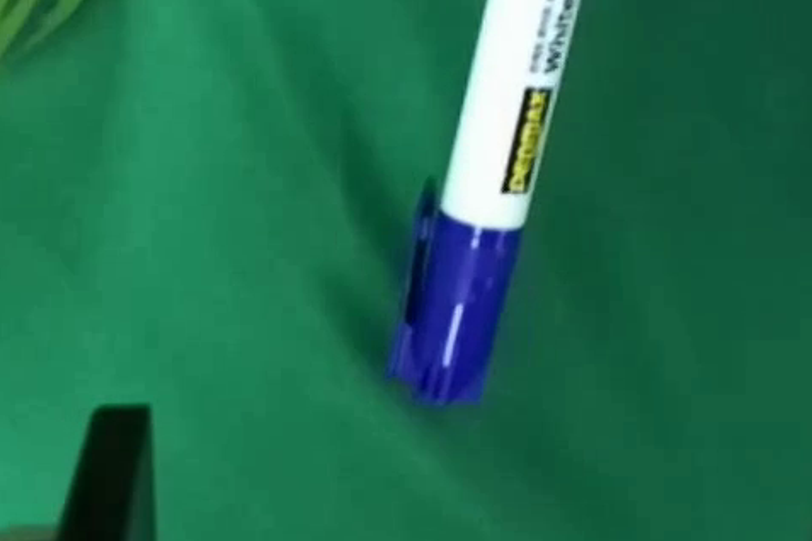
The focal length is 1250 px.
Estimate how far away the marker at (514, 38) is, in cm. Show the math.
Actual size ~ 1.5 cm
Edge pixels: (481, 30), (568, 53)
Size in the image = sqrt((568 - 481)**2 + (53 - 30)**2) = 90 px
Distance from the camera = focal length * actual size / size in the image = 1250 * 1.5 / 90 = 20.8 cm
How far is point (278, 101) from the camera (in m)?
0.234
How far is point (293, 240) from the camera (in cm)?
24.4
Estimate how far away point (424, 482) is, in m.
0.261
